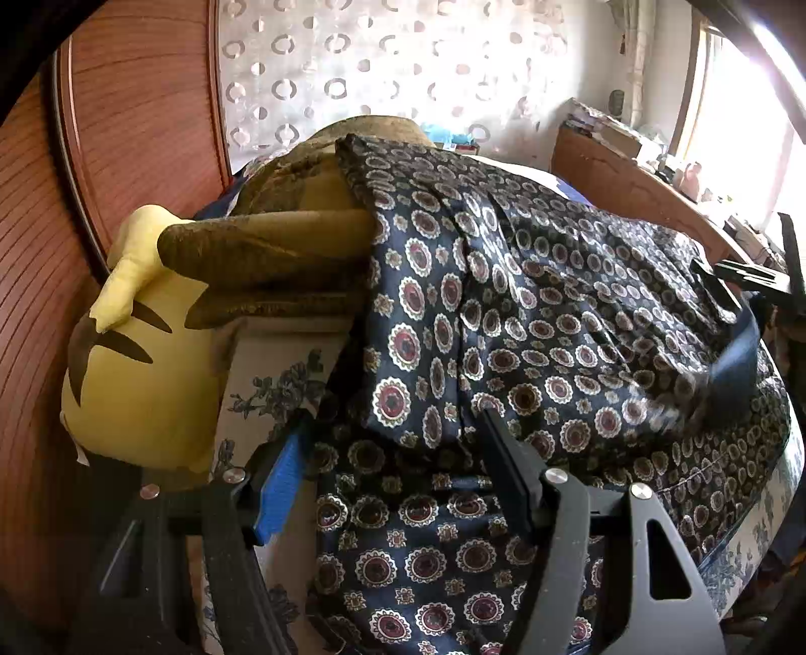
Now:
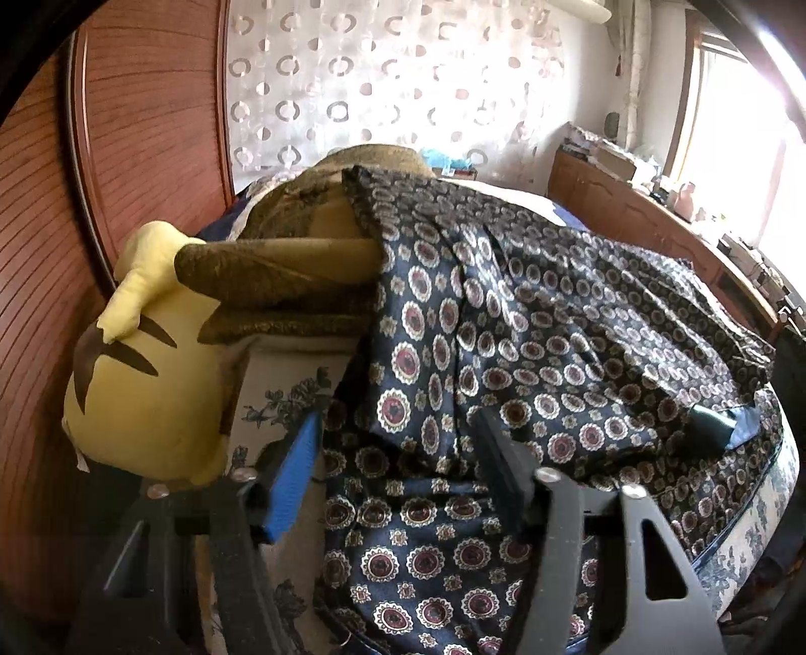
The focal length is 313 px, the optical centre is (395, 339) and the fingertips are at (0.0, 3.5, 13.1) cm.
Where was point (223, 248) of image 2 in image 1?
[206, 226]
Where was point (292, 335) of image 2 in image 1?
[280, 317]
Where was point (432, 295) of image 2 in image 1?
[433, 269]
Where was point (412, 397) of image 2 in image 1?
[412, 386]
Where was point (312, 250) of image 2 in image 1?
[299, 223]
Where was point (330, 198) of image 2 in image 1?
[322, 170]
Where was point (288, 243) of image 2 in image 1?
[273, 217]
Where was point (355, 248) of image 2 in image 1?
[346, 219]
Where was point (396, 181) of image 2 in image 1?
[393, 150]
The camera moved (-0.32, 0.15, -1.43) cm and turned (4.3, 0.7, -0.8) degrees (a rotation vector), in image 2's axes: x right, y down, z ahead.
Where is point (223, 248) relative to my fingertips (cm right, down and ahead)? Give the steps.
Same point in image 1: (206, 226)
Lens distortion: too large to triangulate
Depth ≈ 15.4 cm
Right of the camera ≈ -9.8 cm
Down from the camera ≈ -5.2 cm
Offset = (right, down, depth) - fingertips = (-9.8, -5.2, 15.4) - (0.0, 3.5, 13.1) = (-9.8, -8.7, 2.3) cm
Between the fingers? no
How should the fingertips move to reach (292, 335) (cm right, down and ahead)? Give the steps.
Same point in image 1: (280, 317)
Lens distortion: too large to triangulate
Depth ≈ 16.6 cm
Right of the camera ≈ -5.7 cm
Down from the camera ≈ -0.2 cm
Offset = (right, down, depth) - fingertips = (-5.7, -0.2, 16.6) - (0.0, 3.5, 13.1) = (-5.7, -3.7, 3.5) cm
Between the fingers? no
